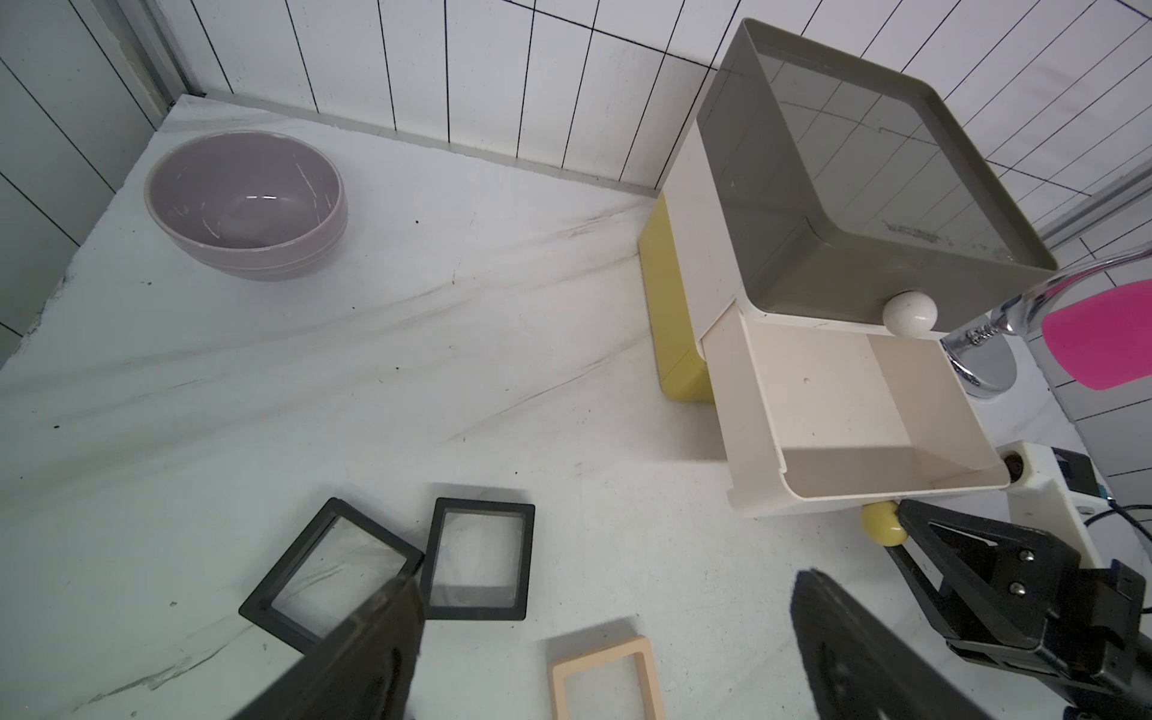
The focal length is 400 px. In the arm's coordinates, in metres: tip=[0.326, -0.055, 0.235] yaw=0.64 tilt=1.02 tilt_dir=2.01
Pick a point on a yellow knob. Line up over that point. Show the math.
Yellow knob: at (878, 516)
Going straight down, the gripper lands at: (497, 602)
Offset right in the picture ≈ 0.242 m
Offset up in the picture ≈ 0.049 m
Picture right, in the arm's axes = (cos(yaw), sin(yaw)) = (cos(0.64), sin(0.64)) = (0.802, 0.597)
Picture up, in the arm's axes = (-sin(yaw), cos(yaw)) = (-0.597, 0.802)
Move = offset right * picture right + offset up * picture up = 0.242 * (0.802, 0.597) + 0.049 * (-0.597, 0.802) = (0.165, 0.184) m
New position = tip + move = (0.326, -0.055) + (0.165, 0.184) = (0.491, 0.129) m
Distance to move = sqrt(0.165^2 + 0.184^2) = 0.247 m
Already lined up (within 0.02 m)? 0.247 >= 0.02, so no
